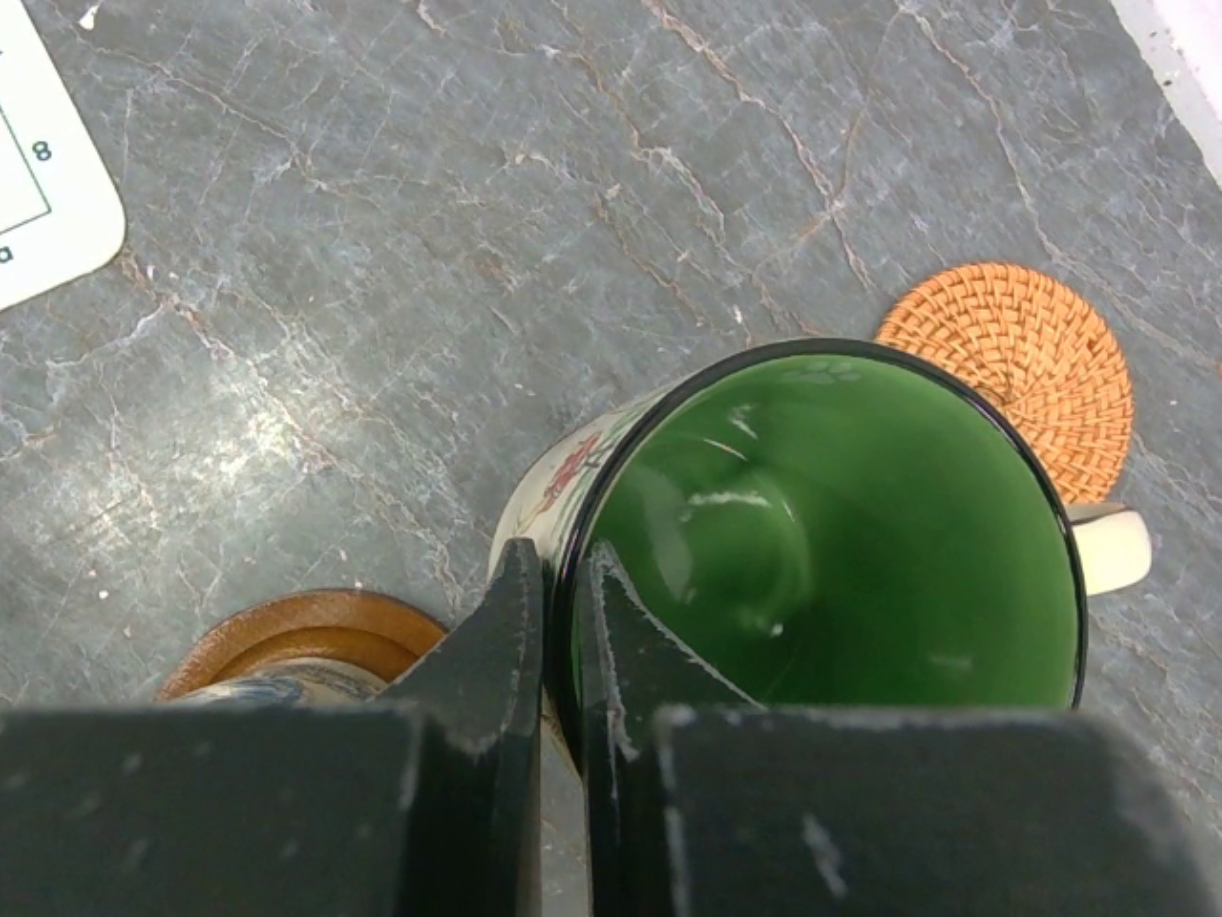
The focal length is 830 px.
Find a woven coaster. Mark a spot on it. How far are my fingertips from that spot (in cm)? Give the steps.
Where the fingertips would meet: pixel (568, 556), depth: about 14.9 cm
Woven coaster: pixel (1007, 373), depth: about 28.4 cm
Forward = object depth - fingertip depth = 28.4 - 14.9 = 13.5 cm
Right of the fingertips: about 15.1 cm
Down from the fingertips: about -4.8 cm
Straight-line distance = sqrt(forward^2 + right^2 + down^2) = sqrt(13.5^2 + 15.1^2 + (-4.8)^2) = 20.8 cm
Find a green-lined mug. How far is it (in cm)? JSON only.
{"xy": [839, 516], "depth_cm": 18.2}
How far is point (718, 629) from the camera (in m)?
0.195
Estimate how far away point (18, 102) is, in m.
0.260
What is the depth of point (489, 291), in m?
0.273
